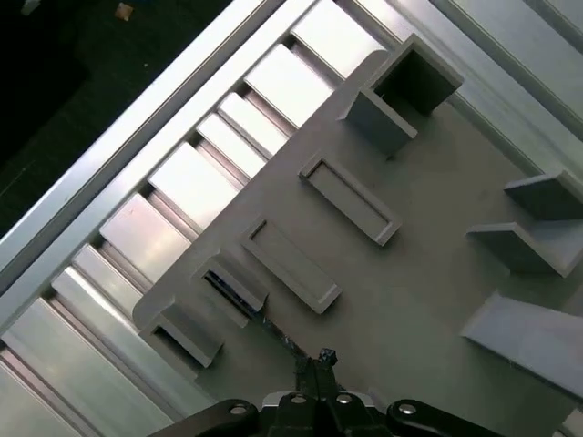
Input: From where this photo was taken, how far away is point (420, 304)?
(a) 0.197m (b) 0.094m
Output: (a)
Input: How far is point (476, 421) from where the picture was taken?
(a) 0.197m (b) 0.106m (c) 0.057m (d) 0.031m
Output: (a)
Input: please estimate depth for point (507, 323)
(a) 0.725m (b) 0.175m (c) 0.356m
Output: (b)
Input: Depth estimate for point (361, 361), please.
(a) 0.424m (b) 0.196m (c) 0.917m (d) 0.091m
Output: (b)
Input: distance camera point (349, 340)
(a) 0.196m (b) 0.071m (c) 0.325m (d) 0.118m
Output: (a)
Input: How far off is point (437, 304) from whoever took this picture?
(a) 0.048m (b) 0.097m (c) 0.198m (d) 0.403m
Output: (c)
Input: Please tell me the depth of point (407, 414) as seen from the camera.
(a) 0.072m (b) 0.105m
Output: (b)
